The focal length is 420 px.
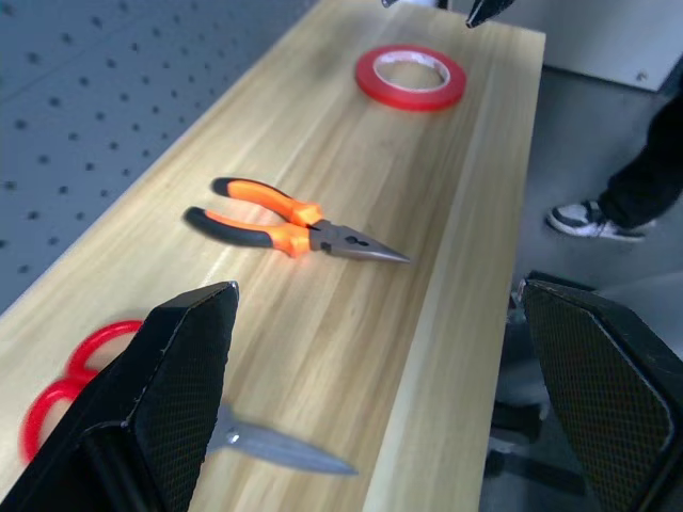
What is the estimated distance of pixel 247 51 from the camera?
414mm

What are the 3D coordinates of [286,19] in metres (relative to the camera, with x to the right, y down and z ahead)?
(-0.060, -0.273, 0.471)

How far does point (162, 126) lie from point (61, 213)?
107 mm

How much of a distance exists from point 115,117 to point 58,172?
5.6cm

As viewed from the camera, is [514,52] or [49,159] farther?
[514,52]

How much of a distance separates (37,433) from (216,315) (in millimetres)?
187

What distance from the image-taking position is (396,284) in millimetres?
280

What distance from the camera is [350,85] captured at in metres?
0.418

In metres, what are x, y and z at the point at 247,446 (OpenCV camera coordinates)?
(-0.047, 0.095, 0.214)

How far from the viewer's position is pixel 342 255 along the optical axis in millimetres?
285

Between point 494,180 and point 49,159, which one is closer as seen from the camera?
point 49,159

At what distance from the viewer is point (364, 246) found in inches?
11.10

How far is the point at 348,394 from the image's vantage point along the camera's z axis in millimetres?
235

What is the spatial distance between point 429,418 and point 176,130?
29.6 cm

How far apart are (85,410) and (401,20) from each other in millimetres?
566

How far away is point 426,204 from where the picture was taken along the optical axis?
1.066ft

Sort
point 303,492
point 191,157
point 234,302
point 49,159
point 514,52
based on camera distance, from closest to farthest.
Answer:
1. point 234,302
2. point 303,492
3. point 49,159
4. point 191,157
5. point 514,52

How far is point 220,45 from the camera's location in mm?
371

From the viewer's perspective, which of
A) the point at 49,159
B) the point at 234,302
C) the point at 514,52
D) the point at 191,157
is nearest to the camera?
the point at 234,302

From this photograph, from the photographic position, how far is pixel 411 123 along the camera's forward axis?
0.387 m

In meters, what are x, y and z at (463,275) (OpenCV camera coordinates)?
(0.084, 0.010, 0.287)

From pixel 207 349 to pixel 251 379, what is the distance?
0.536 ft
